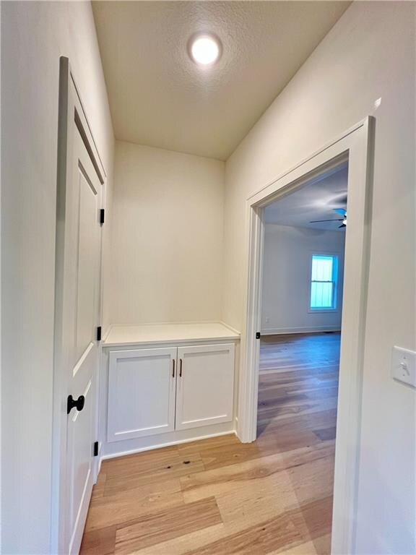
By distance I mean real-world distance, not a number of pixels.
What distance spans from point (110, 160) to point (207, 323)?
1763 millimetres

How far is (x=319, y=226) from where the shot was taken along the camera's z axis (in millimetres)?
5703

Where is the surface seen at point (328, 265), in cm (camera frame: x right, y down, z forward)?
(325, -32, 627)

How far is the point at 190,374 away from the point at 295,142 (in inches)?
73.8

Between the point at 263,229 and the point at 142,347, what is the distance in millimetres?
1380

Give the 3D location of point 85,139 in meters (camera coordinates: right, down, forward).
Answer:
(-0.55, -0.62, 1.05)

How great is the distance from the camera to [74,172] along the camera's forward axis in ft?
2.92

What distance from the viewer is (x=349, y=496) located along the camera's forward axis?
98 centimetres

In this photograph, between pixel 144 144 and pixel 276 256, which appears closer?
pixel 144 144

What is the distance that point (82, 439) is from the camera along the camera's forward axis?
3.85 ft

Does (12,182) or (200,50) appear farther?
(200,50)

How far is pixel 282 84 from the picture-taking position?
1515 millimetres

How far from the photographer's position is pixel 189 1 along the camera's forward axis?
42.1 inches

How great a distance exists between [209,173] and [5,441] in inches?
99.9

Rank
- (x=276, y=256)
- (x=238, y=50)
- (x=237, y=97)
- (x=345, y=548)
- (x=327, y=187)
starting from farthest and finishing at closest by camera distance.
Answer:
(x=276, y=256)
(x=327, y=187)
(x=237, y=97)
(x=238, y=50)
(x=345, y=548)

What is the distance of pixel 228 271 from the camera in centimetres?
238

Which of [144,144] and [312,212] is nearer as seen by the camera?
[144,144]

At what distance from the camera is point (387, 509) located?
33.1 inches

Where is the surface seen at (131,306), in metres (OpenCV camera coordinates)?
(-0.75, 0.28, 2.28)

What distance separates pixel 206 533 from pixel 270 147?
243 centimetres

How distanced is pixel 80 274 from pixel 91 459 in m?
1.21

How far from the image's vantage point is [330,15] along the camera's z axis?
1.10 m

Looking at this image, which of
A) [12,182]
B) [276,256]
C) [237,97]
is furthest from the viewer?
[276,256]
